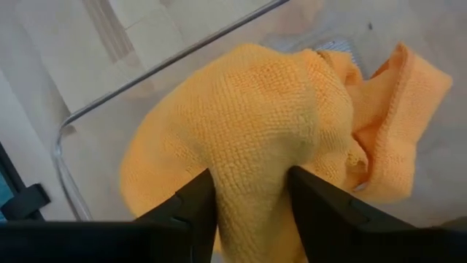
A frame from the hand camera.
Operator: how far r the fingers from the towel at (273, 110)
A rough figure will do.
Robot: ~3 centimeters
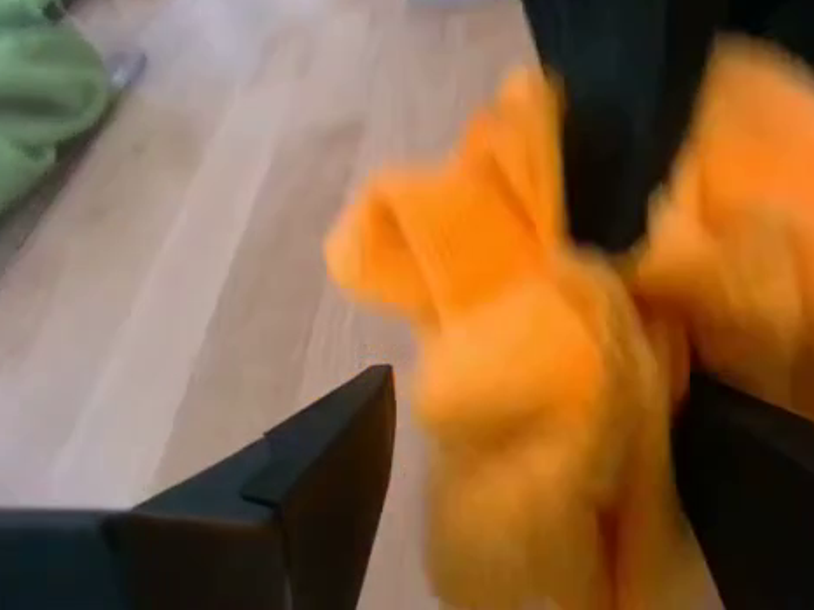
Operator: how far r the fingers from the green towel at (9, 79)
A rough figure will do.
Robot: ~36 centimeters
